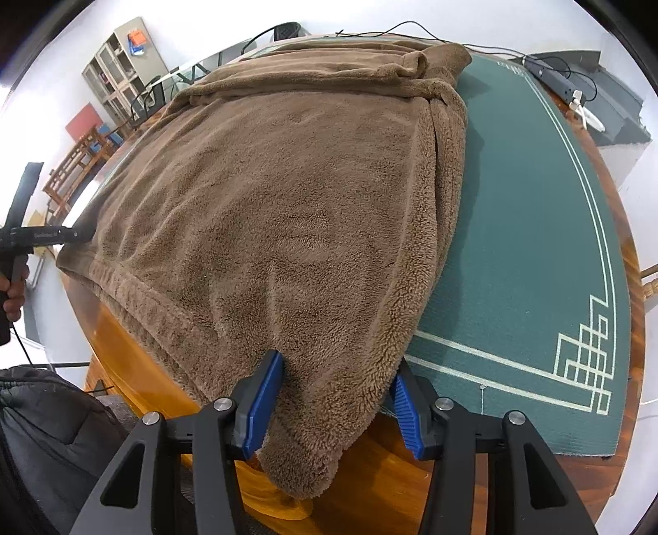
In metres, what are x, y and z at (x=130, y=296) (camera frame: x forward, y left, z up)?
(0.138, 0.144, -0.007)

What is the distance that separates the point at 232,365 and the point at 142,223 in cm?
16.7

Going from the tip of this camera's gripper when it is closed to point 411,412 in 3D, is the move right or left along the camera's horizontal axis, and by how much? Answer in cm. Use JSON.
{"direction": "right", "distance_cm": 2.5}

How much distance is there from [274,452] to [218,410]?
0.136 ft

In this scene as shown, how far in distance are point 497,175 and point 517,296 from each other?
0.353ft

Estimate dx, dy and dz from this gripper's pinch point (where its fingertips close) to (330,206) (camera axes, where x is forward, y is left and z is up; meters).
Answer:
(0.022, 0.003, 0.086)

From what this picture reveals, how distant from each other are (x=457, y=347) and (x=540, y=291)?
7.2cm

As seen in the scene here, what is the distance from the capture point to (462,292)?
12.9 centimetres

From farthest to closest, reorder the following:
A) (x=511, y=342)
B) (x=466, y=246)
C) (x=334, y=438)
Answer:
(x=466, y=246)
(x=511, y=342)
(x=334, y=438)

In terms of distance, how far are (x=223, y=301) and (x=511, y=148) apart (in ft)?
0.92

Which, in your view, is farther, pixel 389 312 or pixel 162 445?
pixel 389 312

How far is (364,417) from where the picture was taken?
0.09m

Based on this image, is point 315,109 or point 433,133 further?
point 315,109

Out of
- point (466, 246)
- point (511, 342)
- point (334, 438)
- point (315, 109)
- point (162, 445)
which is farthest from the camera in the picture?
point (315, 109)

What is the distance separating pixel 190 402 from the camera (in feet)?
0.40

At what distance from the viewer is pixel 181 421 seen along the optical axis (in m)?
0.07

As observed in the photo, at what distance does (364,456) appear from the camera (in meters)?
0.10

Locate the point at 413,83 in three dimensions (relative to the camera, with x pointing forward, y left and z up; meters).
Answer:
(0.187, -0.082, 0.208)

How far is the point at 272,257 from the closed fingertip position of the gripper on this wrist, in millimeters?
65

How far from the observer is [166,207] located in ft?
0.58

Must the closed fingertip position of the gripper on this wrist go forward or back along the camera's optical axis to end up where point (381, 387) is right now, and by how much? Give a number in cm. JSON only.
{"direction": "back", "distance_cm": 3.3}

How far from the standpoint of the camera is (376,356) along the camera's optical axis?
0.10m

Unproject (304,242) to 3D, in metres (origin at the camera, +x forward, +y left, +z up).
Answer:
(0.142, 0.016, 0.025)

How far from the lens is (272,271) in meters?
0.14

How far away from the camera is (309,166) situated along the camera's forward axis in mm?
170

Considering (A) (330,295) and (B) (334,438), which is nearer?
(B) (334,438)

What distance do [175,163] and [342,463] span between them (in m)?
0.29
